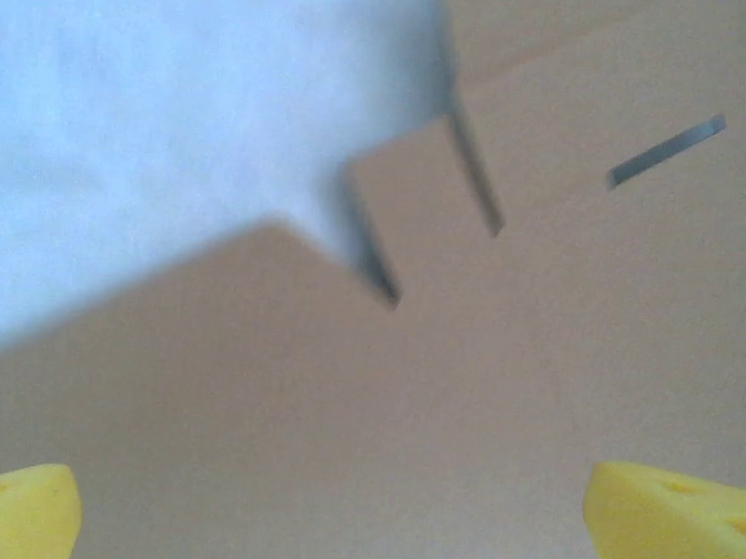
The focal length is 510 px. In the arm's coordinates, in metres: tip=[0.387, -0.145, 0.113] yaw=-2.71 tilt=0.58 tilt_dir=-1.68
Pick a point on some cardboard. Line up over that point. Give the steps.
Cardboard: at (277, 435)
Spot straight below the gripper: (243, 404)
Error right in the image ~ 0.012 m
Error up in the image ~ -0.012 m
Image right, in the arm's axes = (cos(yaw), sin(yaw)) = (cos(-2.71), sin(-2.71)) = (-0.908, -0.418)
Image up, in the arm's axes = (-sin(yaw), cos(yaw)) = (0.418, -0.908)
Move = error right * image right + error up * image up = 0.012 * (-0.908, -0.418) + (-0.012) * (0.418, -0.908) = (-0.016, 0.006) m
Target = tip + move = (0.387, -0.145) + (-0.016, 0.006) = (0.371, -0.139) m
Length of the move = sqrt((-0.016)**2 + 0.006**2) = 0.017 m
Lined up to begin with (within 0.02 m)? 0.017 < 0.02, so yes
